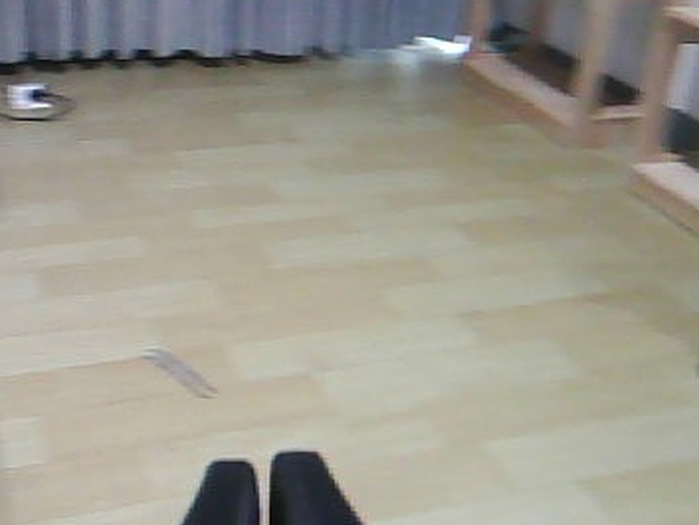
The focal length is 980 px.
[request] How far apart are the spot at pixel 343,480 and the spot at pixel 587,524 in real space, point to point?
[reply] 0.37 m
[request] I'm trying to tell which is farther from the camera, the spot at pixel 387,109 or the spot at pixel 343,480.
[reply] the spot at pixel 387,109
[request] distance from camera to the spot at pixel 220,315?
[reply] 1.91 m
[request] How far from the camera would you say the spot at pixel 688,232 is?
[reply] 2.46 m
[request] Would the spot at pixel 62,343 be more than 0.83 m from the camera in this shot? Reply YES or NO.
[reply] YES
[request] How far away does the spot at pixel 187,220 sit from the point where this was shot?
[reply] 2.27 m
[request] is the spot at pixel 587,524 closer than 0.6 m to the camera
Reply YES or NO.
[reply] NO
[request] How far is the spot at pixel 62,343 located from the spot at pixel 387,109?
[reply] 1.58 m
